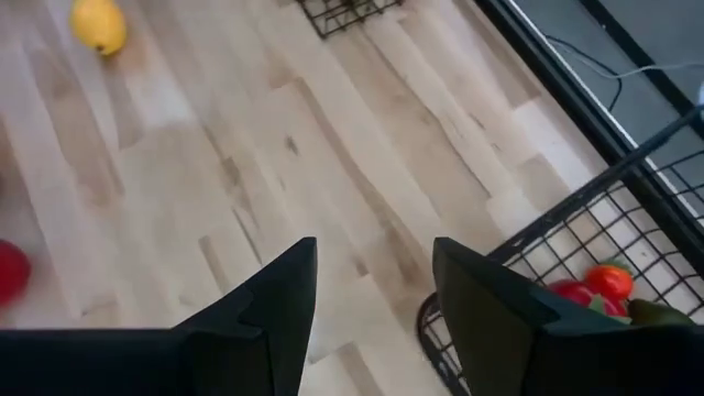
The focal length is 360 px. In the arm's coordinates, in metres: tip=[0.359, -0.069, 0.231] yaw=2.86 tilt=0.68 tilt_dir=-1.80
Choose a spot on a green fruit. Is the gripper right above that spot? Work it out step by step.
Green fruit: at (649, 314)
Spot straight below the gripper: (371, 295)
Gap right in the picture ≈ 0.228 m
Gap up in the picture ≈ -0.017 m
Picture right, in the arm's axes = (cos(yaw), sin(yaw)) = (cos(2.86), sin(2.86)) = (-0.961, 0.278)
Picture up, in the arm's axes = (-sin(yaw), cos(yaw)) = (-0.278, -0.961)
Move = gap right × picture right + gap up × picture up = 0.228 × (-0.961, 0.278) + (-0.017) × (-0.278, -0.961) = (-0.214, 0.080) m
New position = tip + move = (0.359, -0.069) + (-0.214, 0.080) = (0.145, 0.011) m
Length of the move = √((-0.214)² + 0.080²) = 0.228 m
Lined up (within 0.02 m)? 0.228 ≥ 0.02, so no
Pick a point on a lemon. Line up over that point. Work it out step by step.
Lemon: at (99, 26)
Spot straight below the gripper: (371, 295)
Gap right in the picture ≈ -0.282 m
Gap up in the picture ≈ 0.269 m
Picture right, in the arm's axes = (cos(yaw), sin(yaw)) = (cos(2.86), sin(2.86)) = (-0.961, 0.278)
Picture up, in the arm's axes = (-sin(yaw), cos(yaw)) = (-0.278, -0.961)
Move = gap right × picture right + gap up × picture up = -0.282 × (-0.961, 0.278) + 0.269 × (-0.278, -0.961) = (0.196, -0.337) m
New position = tip + move = (0.359, -0.069) + (0.196, -0.337) = (0.555, -0.406) m
Length of the move = √(0.196² + (-0.337)²) = 0.390 m
Lined up already (within 0.02 m)? 0.390 ≥ 0.02, so no
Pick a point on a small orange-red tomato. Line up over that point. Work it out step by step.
Small orange-red tomato: at (609, 279)
Spot straight below the gripper: (371, 295)
Gap right in the picture ≈ 0.207 m
Gap up in the picture ≈ 0.010 m
Picture right, in the arm's axes = (cos(yaw), sin(yaw)) = (cos(2.86), sin(2.86)) = (-0.961, 0.278)
Picture up, in the arm's axes = (-sin(yaw), cos(yaw)) = (-0.278, -0.961)
Move = gap right × picture right + gap up × picture up = 0.207 × (-0.961, 0.278) + 0.010 × (-0.278, -0.961) = (-0.202, 0.048) m
New position = tip + move = (0.359, -0.069) + (-0.202, 0.048) = (0.157, -0.021) m
Length of the move = √((-0.202)² + 0.048²) = 0.208 m
Lined up already (within 0.02 m)? 0.208 ≥ 0.02, so no
